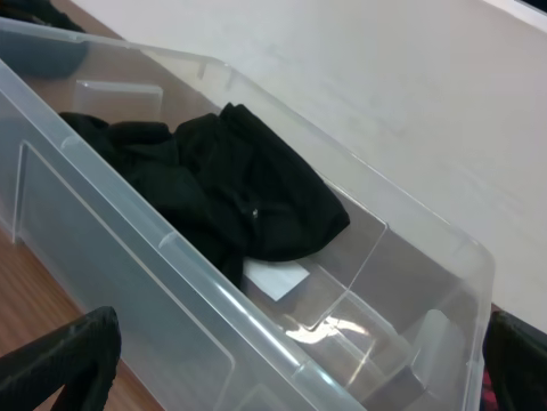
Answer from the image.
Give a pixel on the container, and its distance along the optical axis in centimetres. x=169, y=244, 17.8 centimetres
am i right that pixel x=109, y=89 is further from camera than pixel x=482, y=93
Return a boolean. False
